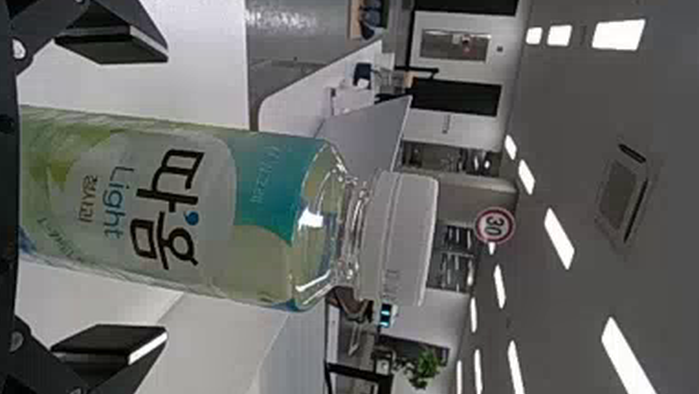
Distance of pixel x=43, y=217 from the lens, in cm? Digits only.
11.9
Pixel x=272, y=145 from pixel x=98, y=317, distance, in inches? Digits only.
7.7
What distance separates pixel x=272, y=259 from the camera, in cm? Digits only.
11.0
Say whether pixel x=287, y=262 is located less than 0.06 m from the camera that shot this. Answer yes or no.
no
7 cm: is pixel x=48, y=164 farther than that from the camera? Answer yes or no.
yes
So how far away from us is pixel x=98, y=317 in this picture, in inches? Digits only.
9.4
